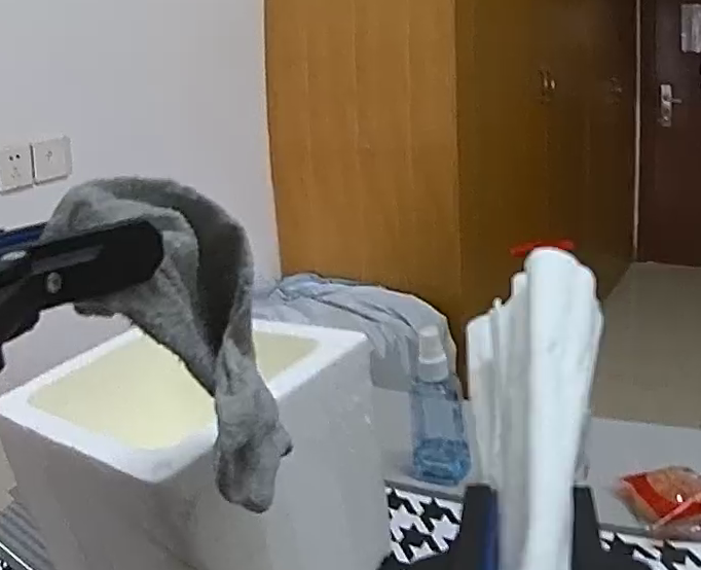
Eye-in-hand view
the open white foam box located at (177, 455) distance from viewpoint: 10.2 inches
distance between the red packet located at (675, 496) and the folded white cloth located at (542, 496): 14.0 inches
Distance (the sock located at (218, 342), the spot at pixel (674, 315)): 117.4 inches
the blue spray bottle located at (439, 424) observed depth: 19.0 inches
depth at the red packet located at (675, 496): 14.8 inches
